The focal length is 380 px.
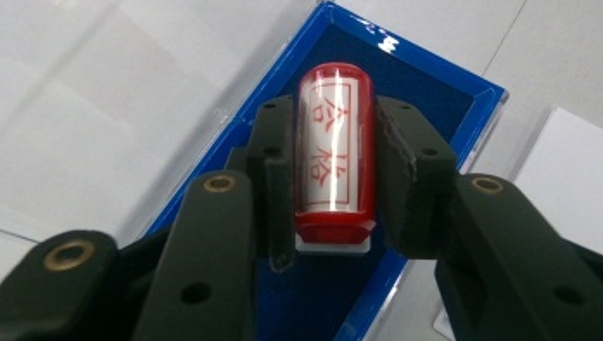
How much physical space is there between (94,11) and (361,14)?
131 mm

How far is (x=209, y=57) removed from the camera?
173mm

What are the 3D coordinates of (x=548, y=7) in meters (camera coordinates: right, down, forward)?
(0.113, -0.074, 0.167)

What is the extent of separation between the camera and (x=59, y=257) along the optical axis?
6.2 centimetres

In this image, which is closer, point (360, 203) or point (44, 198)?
point (360, 203)

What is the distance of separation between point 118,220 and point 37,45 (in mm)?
101

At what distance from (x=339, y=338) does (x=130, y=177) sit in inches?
4.18

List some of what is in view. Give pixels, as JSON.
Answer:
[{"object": "clear lid", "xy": [116, 87]}, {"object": "blue tray", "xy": [425, 102]}]

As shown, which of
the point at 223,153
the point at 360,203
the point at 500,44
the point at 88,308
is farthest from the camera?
the point at 500,44

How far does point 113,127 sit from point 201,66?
0.047 metres

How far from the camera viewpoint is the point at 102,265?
0.198 ft

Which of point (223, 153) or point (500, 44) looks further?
point (500, 44)

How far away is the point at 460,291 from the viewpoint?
75mm

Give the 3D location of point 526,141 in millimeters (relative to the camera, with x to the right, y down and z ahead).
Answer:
(92, -12, 151)

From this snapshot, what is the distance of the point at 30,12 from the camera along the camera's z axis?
189 mm

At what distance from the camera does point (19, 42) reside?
18.4 cm

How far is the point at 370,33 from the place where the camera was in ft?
0.503

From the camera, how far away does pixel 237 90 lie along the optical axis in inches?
6.59
